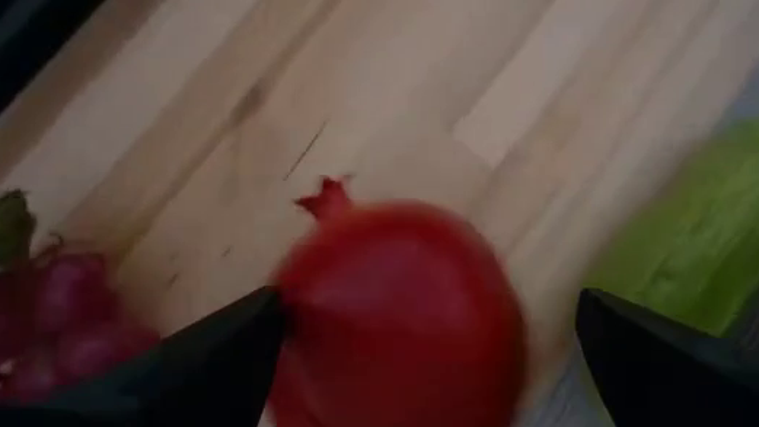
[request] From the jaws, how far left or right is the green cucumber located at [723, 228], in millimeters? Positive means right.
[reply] 97
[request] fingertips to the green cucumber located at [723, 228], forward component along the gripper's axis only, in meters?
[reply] 0.048
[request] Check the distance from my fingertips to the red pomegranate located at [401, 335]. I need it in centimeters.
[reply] 1.1
